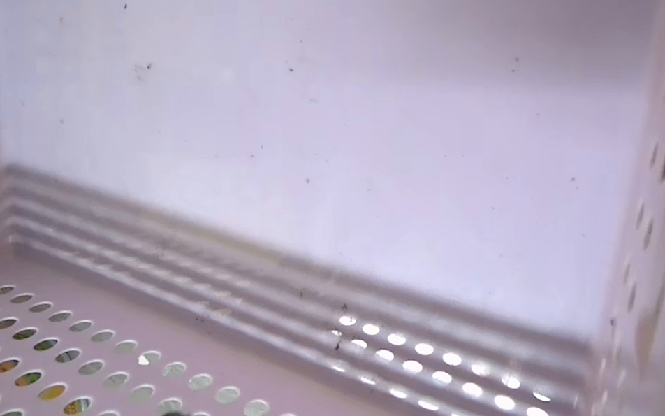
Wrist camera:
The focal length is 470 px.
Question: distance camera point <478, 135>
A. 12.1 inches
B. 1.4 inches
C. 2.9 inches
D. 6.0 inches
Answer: D

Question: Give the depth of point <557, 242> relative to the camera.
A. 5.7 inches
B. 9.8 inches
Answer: A

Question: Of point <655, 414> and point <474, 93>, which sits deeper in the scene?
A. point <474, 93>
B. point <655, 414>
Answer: A

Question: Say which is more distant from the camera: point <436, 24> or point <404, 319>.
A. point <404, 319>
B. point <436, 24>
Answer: A

